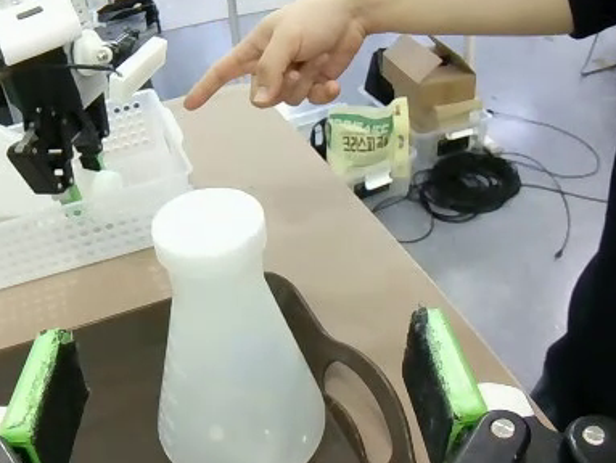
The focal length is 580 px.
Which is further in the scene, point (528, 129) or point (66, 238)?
point (528, 129)

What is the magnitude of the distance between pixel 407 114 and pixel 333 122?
1.217 feet

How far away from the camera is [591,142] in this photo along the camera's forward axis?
7.585 feet

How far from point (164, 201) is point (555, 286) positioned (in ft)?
4.815

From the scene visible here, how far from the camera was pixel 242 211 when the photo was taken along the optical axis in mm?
254

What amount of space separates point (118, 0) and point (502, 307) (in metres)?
3.224

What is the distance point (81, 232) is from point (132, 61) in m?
0.155

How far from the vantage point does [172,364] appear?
28.3 centimetres

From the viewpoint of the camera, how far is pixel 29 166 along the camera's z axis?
44.1cm

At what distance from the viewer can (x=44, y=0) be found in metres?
0.386

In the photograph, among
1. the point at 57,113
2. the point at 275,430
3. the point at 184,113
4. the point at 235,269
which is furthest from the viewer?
the point at 184,113

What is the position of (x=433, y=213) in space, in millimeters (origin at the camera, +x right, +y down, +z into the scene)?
(431, -60, 1966)

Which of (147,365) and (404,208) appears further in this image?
(404,208)

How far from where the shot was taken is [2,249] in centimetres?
45.1

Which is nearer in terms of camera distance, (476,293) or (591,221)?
(476,293)

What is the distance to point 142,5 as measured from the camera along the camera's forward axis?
3566 millimetres

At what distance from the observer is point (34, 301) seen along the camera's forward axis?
468 mm

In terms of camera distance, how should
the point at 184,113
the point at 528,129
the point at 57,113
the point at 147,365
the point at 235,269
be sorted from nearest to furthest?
the point at 235,269 < the point at 147,365 < the point at 57,113 < the point at 184,113 < the point at 528,129

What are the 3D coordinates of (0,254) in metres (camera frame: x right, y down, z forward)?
(-0.263, 0.023, 0.453)

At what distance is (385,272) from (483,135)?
1.879 metres

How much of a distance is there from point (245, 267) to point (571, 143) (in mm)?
2383

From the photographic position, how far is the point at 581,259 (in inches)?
68.32

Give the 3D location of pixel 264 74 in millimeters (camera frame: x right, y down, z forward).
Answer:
(-33, -123, 447)
